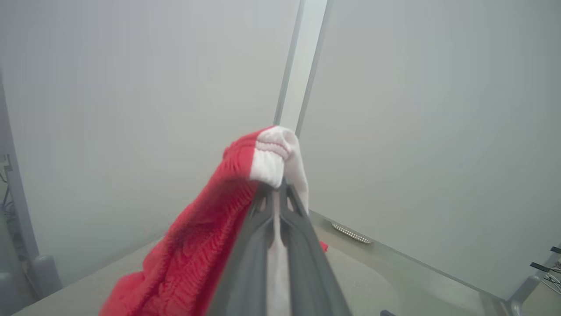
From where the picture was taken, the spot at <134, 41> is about 48.9cm away.
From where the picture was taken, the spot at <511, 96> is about 58.2cm away.
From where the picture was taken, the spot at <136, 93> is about 53.4cm away.
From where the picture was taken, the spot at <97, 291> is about 31.3cm away.
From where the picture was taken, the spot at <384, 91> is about 71.5cm away.
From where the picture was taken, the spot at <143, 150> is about 60.7cm away.
